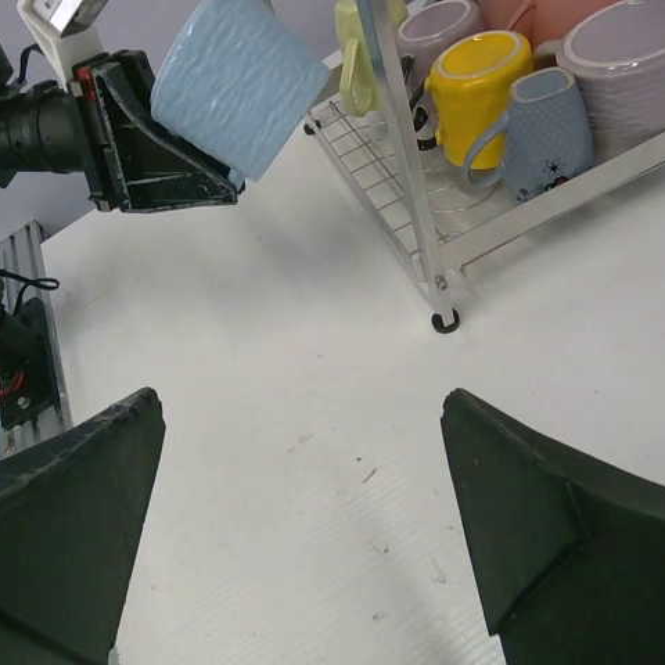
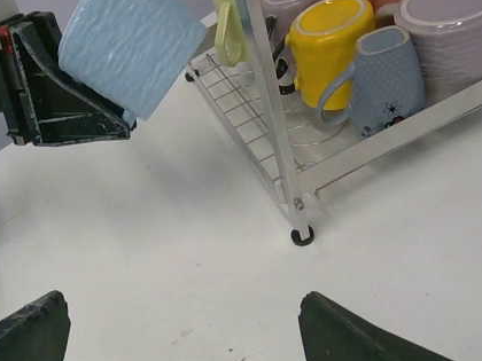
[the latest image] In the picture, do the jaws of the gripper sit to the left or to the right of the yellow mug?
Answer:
left
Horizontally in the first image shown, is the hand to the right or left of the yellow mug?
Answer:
left
